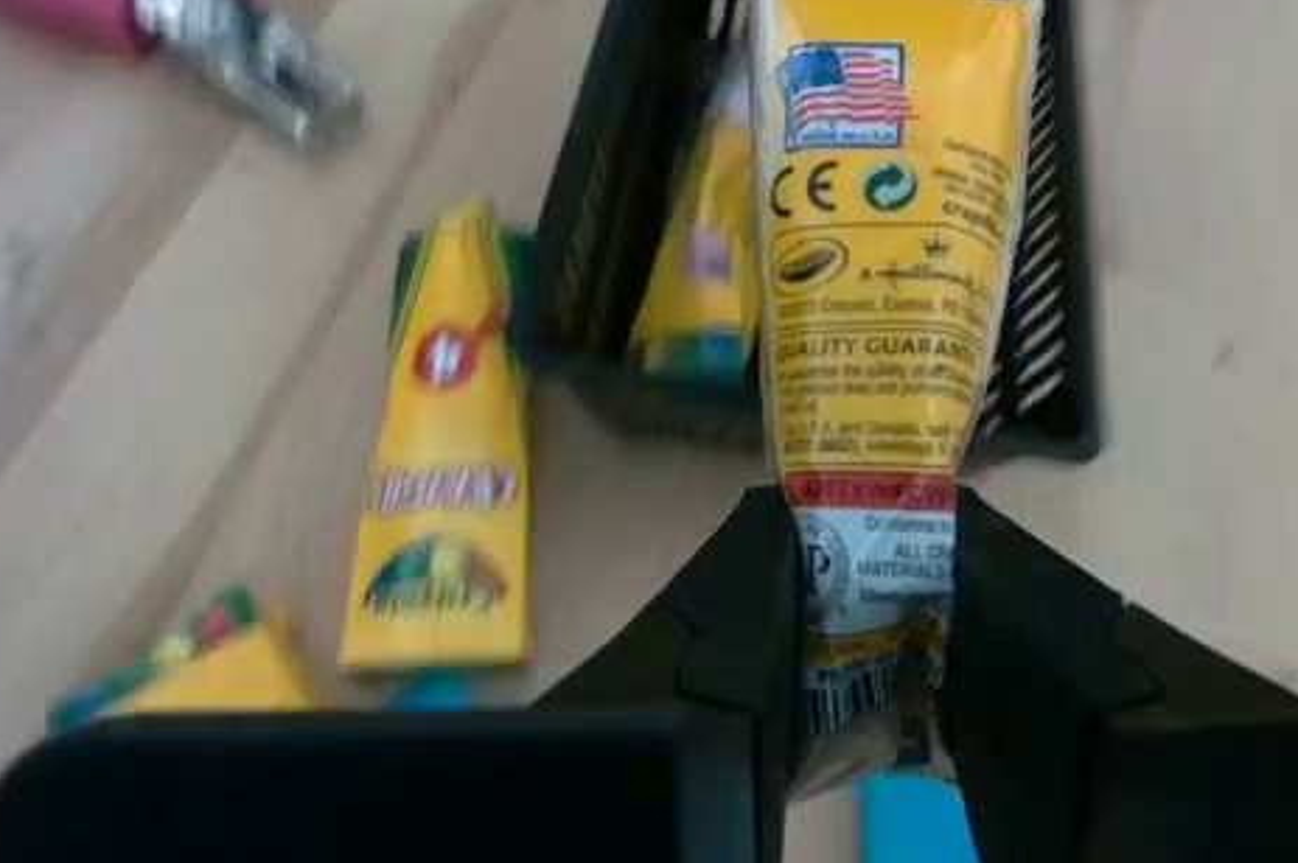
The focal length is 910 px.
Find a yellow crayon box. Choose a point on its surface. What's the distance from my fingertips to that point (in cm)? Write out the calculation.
Where the fingertips would meet: at (853, 522), depth ≈ 10.9 cm
Yellow crayon box: at (435, 601), depth ≈ 17.2 cm
Forward = object depth - fingertip depth = 17.2 - 10.9 = 6.3 cm
Right of the fingertips ≈ -7.3 cm
Down from the fingertips ≈ 2.6 cm
Distance = √(forward² + right² + down²) = √(6.3² + (-7.3)² + 2.6²) = 10.0 cm
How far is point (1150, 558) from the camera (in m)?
0.216
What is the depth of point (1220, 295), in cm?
25.5
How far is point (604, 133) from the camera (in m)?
0.188
